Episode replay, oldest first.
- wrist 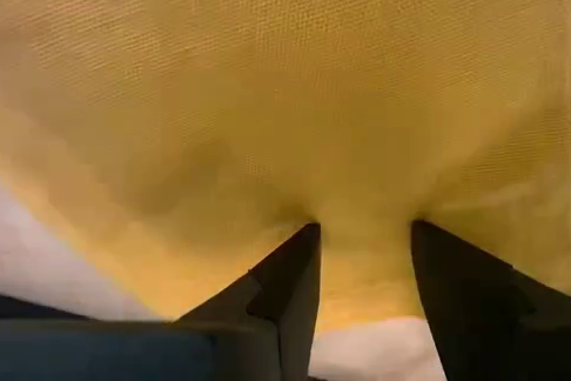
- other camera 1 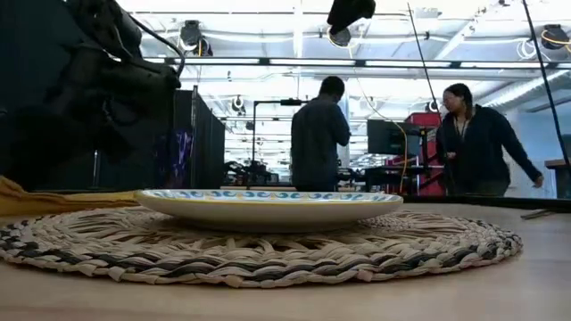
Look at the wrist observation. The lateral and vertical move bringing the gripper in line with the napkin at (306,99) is 16mm to the left and 41mm up.
